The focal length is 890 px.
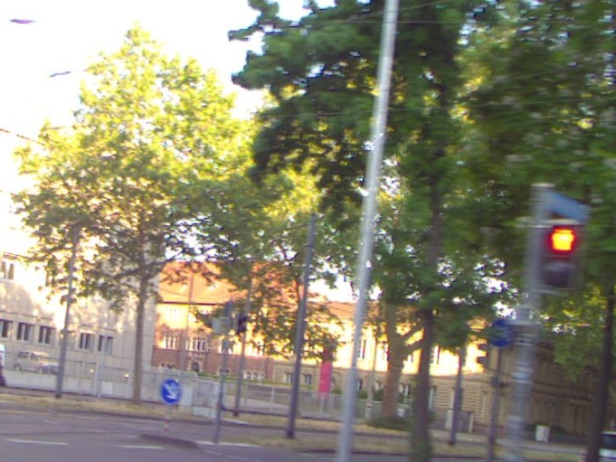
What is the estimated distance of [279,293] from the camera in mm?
47084

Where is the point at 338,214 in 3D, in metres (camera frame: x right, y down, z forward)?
(0.48, -0.25, 17.00)

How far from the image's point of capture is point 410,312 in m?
15.5

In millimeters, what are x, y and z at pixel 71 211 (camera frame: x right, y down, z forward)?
(-9024, -851, 33931)

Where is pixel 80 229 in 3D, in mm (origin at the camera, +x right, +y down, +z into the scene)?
(-8779, -181, 34249)

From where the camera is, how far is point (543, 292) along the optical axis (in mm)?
8445

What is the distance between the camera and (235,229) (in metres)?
36.2

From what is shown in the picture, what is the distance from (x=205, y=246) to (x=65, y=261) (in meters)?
6.86

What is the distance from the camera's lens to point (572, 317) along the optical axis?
20.5 m

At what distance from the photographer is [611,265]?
42.0ft

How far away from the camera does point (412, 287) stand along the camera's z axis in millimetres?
15260

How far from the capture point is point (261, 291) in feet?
153

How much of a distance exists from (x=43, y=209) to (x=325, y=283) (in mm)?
16904

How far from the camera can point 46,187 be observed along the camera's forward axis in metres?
33.1
